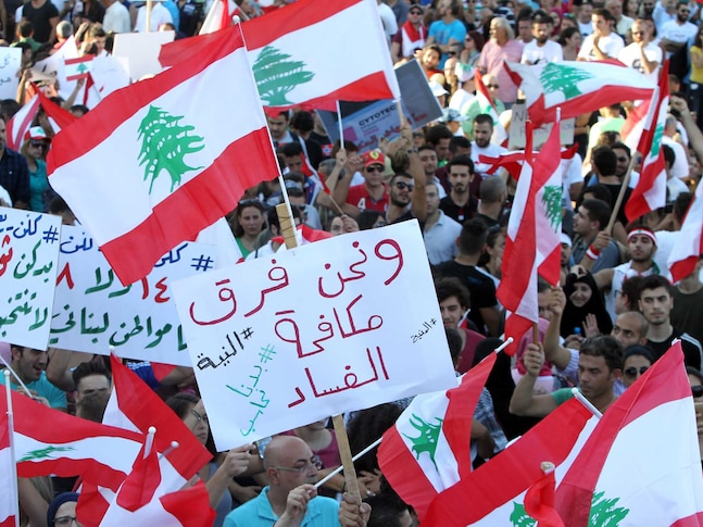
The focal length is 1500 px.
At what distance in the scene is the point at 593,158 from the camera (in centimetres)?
1349

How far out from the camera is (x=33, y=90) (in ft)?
51.5

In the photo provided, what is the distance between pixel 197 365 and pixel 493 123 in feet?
32.2

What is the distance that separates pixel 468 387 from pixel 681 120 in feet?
34.1

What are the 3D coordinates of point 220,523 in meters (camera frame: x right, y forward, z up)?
(-0.64, 7.30, -1.26)

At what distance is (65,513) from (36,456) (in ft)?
0.98

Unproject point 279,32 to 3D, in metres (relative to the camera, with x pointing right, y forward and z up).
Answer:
(-0.45, 9.47, 1.46)

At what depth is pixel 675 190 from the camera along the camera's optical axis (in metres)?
13.9

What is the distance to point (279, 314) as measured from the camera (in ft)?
19.3

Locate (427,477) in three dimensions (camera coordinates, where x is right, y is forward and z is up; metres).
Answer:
(0.32, 6.36, -0.91)

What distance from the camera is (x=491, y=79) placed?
55.1 feet

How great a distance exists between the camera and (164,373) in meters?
8.65

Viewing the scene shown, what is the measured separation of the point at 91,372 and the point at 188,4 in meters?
13.5

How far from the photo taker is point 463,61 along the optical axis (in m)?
18.8

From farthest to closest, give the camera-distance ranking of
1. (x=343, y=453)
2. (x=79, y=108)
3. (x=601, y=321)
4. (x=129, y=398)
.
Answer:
(x=79, y=108) → (x=601, y=321) → (x=129, y=398) → (x=343, y=453)

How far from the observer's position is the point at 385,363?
592 cm

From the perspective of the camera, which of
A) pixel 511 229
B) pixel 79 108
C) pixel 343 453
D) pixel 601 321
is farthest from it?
pixel 79 108

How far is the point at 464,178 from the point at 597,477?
710cm

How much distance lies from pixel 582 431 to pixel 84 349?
327cm

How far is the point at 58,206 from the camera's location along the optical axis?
11.4 meters

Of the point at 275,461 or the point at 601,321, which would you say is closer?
the point at 275,461

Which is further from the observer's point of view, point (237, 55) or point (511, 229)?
point (511, 229)

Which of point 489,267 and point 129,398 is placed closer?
point 129,398
